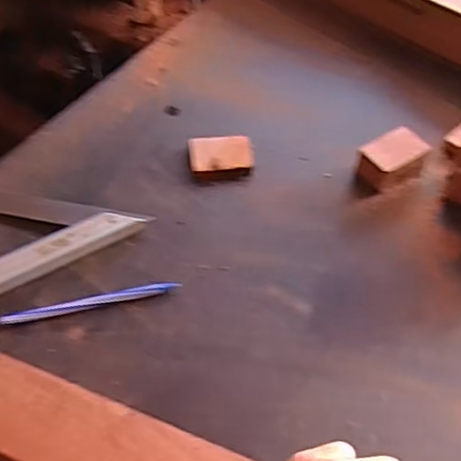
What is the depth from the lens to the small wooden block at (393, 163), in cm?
56.1
